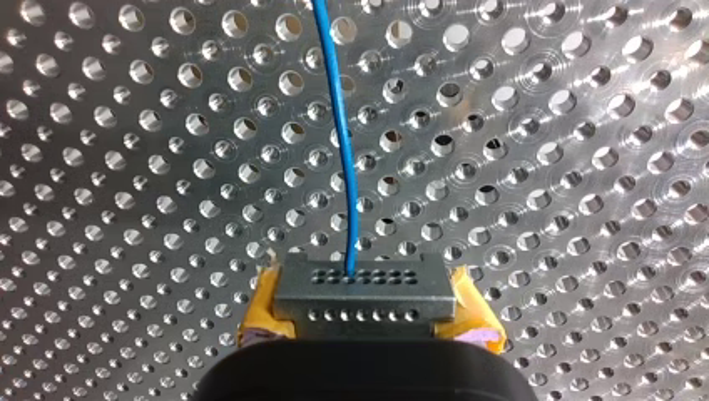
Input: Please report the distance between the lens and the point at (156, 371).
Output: ~11.4 inches
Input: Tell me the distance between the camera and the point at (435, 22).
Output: ~6.9 inches
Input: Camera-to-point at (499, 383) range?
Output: ~3.1 inches
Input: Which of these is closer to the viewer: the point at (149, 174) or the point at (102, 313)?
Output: The point at (149, 174)
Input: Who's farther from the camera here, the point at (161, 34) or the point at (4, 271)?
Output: The point at (4, 271)
